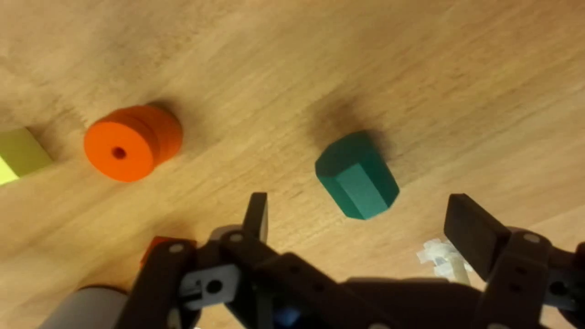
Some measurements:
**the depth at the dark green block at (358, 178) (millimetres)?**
Approximately 186 millimetres.

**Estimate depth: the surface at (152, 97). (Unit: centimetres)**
Approximately 20.4 centimetres.

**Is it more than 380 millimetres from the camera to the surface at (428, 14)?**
No.

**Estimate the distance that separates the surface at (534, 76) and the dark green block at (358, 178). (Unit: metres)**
Approximately 0.118 metres.

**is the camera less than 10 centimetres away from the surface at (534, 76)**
No.

